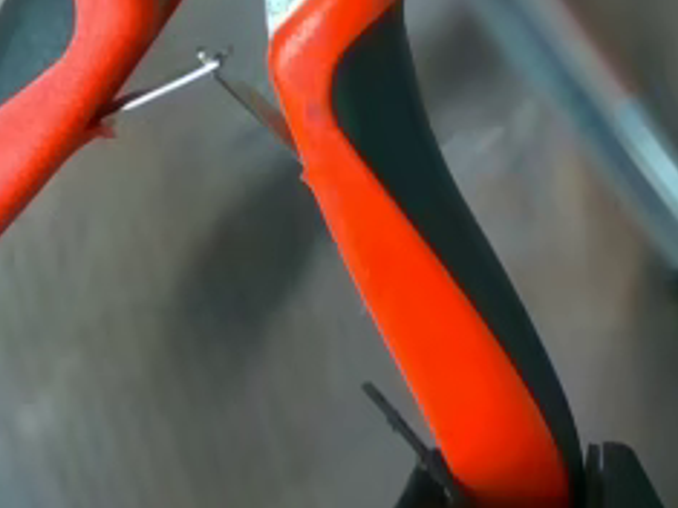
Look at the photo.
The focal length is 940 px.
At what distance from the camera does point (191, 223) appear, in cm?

I'd estimate 14.3 centimeters.

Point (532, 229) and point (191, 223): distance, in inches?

My estimate is 2.0 inches.

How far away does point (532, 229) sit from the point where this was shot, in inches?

About 5.5 inches from the camera.

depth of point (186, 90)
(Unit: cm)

About 14.0 centimeters from the camera.

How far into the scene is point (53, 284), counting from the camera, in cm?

Somewhere near 14.7 centimeters.

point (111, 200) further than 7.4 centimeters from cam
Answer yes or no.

Yes.

